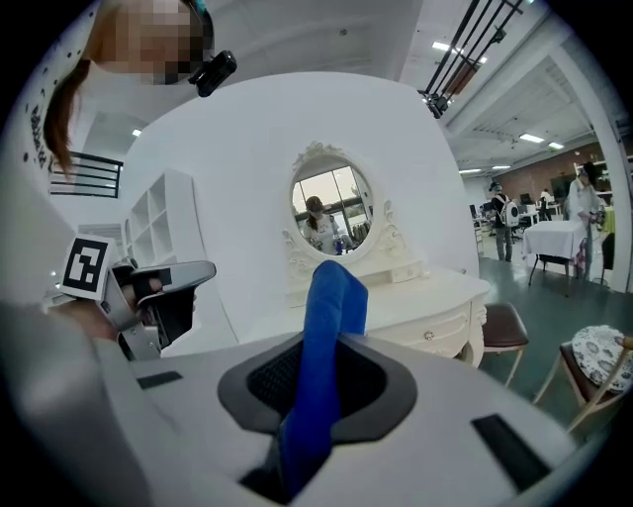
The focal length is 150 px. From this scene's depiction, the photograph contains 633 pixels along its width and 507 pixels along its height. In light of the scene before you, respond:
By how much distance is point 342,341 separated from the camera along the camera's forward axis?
0.285ft

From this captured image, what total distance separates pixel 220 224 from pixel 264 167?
1.613ft

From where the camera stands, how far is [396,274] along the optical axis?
66.6cm

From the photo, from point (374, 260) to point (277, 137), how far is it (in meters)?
0.96

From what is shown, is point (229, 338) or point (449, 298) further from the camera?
point (229, 338)

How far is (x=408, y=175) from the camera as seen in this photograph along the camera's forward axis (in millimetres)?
707

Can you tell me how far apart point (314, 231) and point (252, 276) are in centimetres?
50.2

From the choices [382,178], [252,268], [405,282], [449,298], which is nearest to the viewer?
[449,298]

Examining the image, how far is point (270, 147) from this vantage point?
78.9 cm

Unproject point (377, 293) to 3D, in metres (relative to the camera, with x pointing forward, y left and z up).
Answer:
(0.648, -0.262, -0.166)

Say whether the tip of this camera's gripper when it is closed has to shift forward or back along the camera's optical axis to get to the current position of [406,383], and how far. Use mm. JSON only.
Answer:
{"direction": "back", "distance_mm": 63}

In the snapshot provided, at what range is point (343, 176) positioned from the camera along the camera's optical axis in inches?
30.56

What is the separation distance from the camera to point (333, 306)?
0.339ft

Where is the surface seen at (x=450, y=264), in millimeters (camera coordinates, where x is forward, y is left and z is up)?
(731, -783, -45)

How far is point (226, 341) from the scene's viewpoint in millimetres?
934

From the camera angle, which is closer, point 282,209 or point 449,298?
point 449,298

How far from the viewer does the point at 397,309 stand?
18.62 inches

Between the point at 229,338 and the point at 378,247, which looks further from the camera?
the point at 229,338

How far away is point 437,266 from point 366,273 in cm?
45.2

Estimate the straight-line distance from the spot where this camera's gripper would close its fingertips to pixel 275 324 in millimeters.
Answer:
598

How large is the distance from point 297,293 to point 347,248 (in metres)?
0.37

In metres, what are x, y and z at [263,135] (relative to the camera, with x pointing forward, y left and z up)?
(0.784, 0.368, 0.798)

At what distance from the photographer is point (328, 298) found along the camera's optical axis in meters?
0.10

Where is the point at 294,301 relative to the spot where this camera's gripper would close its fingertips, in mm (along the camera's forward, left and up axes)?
(640, 125, -175)

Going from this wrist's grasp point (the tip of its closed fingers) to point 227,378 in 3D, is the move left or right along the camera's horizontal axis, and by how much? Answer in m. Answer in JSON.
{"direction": "left", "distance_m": 0.031}

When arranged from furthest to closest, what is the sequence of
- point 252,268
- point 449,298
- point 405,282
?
point 252,268 → point 405,282 → point 449,298

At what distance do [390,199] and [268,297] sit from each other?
0.94m
